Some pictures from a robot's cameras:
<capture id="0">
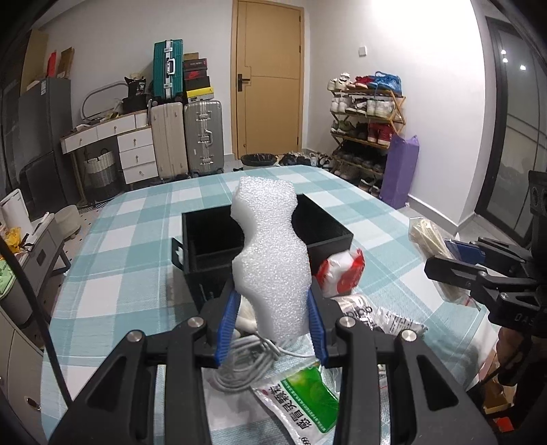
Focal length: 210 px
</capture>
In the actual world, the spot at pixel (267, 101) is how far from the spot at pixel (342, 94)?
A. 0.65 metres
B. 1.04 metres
B. 1.04 metres

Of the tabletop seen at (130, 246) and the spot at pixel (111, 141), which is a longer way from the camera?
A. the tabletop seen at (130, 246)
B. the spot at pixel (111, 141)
B. the spot at pixel (111, 141)

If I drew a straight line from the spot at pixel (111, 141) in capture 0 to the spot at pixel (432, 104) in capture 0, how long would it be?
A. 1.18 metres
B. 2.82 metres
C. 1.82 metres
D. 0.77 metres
B. 2.82 metres

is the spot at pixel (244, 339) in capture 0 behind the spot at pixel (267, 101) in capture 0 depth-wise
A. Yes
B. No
B. No

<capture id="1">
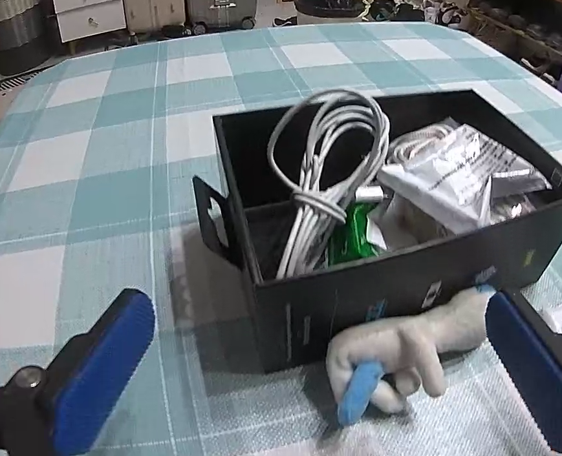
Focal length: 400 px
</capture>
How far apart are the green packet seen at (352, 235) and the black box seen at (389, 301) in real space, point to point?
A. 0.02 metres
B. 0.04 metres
B. 0.04 metres

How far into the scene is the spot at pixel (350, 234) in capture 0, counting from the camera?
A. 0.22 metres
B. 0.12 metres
A. 0.22 metres

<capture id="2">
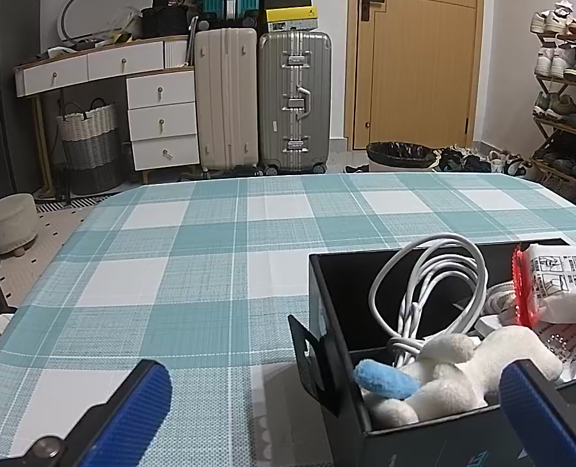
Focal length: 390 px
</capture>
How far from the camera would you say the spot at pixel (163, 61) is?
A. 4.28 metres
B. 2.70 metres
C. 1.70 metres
C. 1.70 metres

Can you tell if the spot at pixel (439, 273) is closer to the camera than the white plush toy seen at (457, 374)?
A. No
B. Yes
A. No

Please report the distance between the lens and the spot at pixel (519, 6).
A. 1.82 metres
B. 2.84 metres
A. 1.82 metres

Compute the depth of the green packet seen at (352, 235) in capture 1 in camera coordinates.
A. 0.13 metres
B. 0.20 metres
B. 0.20 metres

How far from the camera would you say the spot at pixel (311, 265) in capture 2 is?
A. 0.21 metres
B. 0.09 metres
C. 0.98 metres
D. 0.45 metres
A. 0.21 metres

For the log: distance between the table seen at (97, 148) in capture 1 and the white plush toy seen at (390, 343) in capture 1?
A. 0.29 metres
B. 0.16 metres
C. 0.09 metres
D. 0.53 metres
A. 0.29 metres

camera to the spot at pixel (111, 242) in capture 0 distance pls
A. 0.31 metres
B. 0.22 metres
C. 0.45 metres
A. 0.31 metres

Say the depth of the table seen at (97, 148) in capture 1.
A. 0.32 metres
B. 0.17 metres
A. 0.32 metres

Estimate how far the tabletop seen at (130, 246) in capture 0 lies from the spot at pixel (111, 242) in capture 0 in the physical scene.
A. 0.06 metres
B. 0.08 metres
A. 0.06 metres

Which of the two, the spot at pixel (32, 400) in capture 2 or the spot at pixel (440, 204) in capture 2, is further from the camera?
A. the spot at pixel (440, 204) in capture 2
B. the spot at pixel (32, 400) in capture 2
A. the spot at pixel (440, 204) in capture 2

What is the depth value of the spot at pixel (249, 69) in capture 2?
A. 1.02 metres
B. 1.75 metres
B. 1.75 metres

